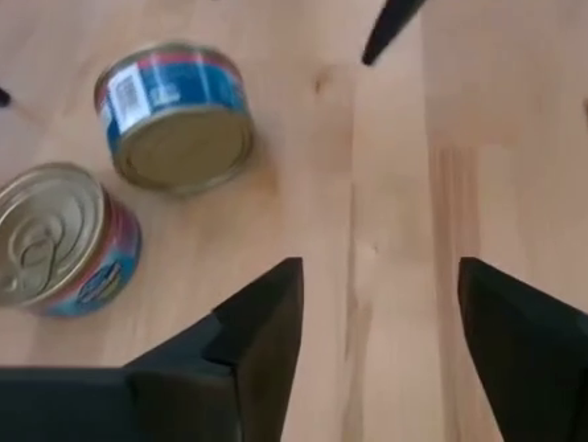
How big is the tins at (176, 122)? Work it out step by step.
Real size ≈ 8.7 cm
Opposite edges: (153, 46), (198, 190)
Apparent size = √((198 - 153)² + (190 - 46)²) = 151 px
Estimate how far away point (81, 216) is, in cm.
23.4
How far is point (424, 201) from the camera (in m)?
0.25
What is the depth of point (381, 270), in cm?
23.5
